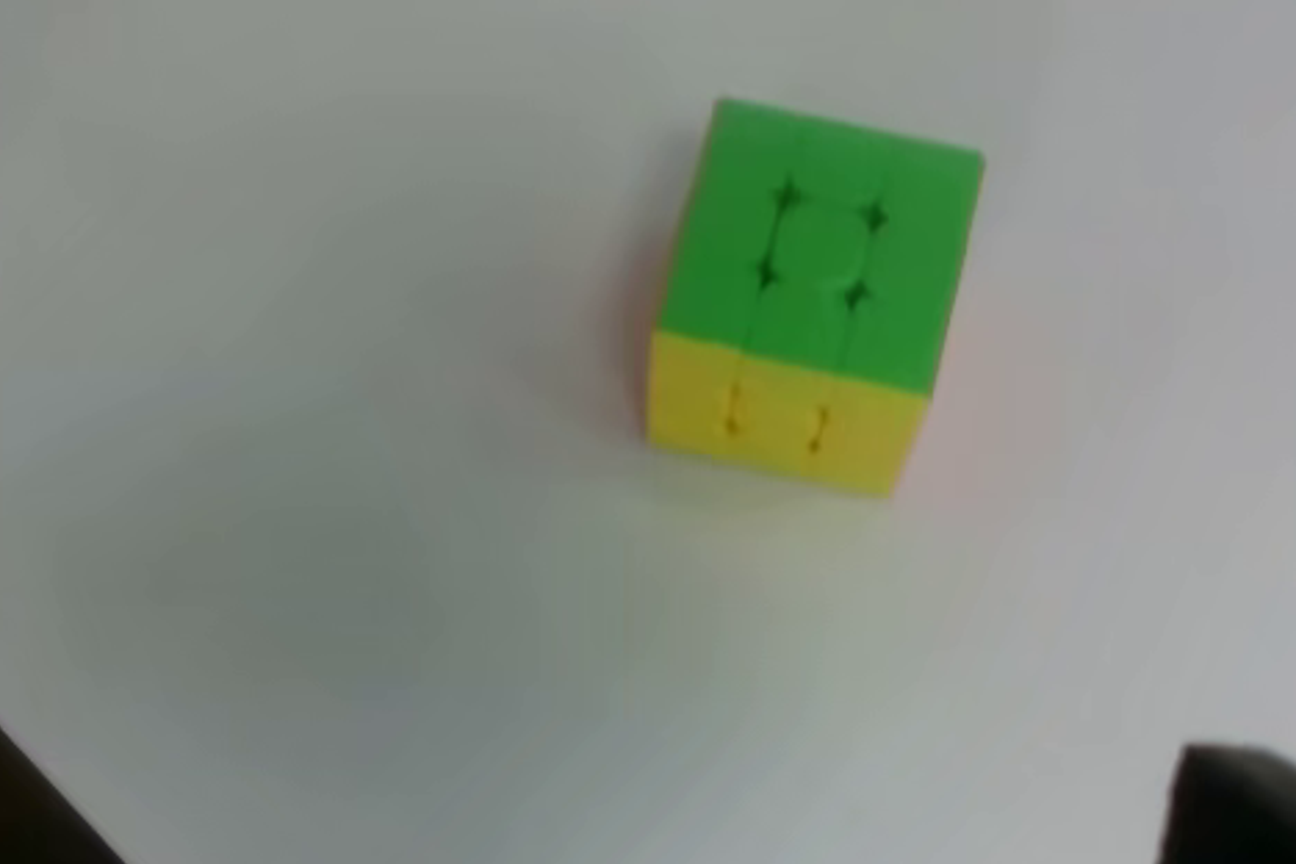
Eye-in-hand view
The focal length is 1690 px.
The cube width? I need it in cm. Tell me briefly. Just about 5.1 cm.
